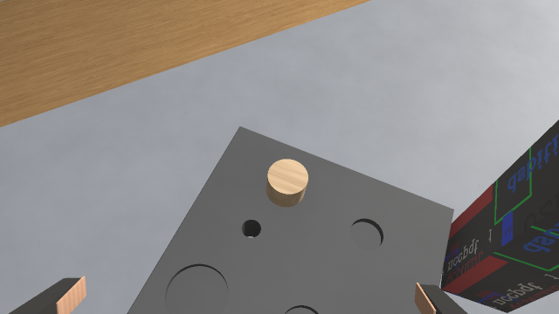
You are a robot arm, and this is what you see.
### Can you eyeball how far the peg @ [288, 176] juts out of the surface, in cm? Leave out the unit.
1.9

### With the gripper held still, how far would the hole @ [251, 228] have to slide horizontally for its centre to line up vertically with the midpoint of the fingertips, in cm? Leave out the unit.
7.1

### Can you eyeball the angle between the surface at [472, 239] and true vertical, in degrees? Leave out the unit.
0

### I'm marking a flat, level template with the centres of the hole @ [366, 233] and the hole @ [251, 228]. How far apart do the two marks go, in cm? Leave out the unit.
7.6

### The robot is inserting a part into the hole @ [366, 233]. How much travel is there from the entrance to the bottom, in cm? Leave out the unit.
0.6

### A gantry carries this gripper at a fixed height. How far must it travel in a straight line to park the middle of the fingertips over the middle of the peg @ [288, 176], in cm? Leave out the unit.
10.3

